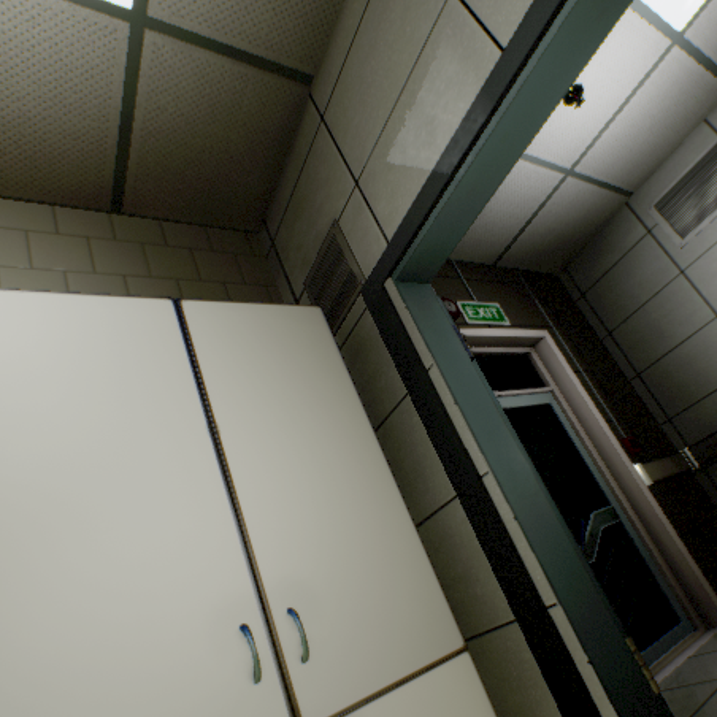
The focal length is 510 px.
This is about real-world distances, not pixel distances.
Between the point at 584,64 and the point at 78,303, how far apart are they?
1819 millimetres

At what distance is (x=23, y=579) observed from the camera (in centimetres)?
123

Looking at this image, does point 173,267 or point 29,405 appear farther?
point 173,267

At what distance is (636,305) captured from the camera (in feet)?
14.6

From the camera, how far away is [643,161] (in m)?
4.14

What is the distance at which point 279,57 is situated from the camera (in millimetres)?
2622

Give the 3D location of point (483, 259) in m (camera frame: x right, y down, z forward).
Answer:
(1.11, -0.86, 4.48)

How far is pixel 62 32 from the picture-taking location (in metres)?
2.29

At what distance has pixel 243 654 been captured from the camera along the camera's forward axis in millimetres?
1298

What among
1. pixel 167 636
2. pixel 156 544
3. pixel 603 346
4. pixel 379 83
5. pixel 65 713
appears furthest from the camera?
pixel 603 346

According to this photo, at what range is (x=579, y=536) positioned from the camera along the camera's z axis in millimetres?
3179

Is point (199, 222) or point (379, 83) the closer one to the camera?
point (379, 83)

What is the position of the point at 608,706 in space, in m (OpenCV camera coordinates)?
(0.75, 1.05, 1.37)

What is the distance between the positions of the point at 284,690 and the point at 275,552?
369 mm

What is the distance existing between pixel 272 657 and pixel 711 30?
4.38m

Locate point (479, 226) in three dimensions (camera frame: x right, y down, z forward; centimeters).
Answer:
(99, -104, 410)

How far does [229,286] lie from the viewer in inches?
120

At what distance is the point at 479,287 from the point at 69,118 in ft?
9.66

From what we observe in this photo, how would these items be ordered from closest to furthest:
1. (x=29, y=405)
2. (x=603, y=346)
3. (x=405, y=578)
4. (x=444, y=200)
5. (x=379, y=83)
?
1. (x=29, y=405)
2. (x=405, y=578)
3. (x=444, y=200)
4. (x=379, y=83)
5. (x=603, y=346)

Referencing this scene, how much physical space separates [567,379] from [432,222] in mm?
2571

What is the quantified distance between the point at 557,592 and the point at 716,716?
102cm

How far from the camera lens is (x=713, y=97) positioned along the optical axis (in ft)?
12.5

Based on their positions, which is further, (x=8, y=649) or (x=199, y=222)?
(x=199, y=222)
